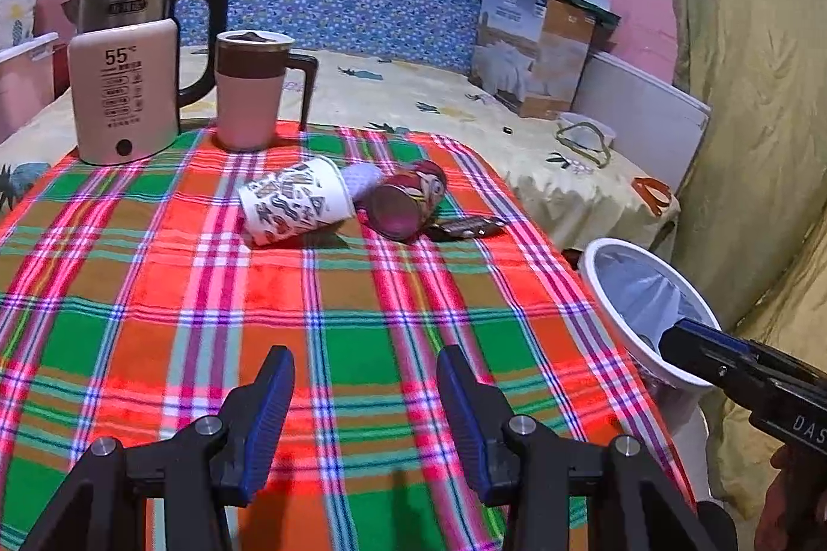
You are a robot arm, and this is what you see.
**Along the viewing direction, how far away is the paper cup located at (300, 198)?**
approx. 0.272 meters

